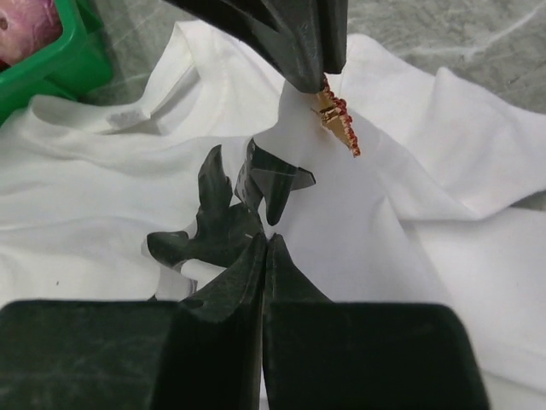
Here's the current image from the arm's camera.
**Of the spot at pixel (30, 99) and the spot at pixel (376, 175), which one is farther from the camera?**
the spot at pixel (30, 99)

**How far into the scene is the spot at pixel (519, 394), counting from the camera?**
around 198 millimeters

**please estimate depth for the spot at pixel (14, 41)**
around 264 millimeters

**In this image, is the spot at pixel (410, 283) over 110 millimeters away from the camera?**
yes

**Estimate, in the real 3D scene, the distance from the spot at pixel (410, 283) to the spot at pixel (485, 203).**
around 74 millimeters

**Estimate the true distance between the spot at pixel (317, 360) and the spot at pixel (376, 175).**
around 211 millimeters

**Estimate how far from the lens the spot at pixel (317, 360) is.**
around 30 millimeters

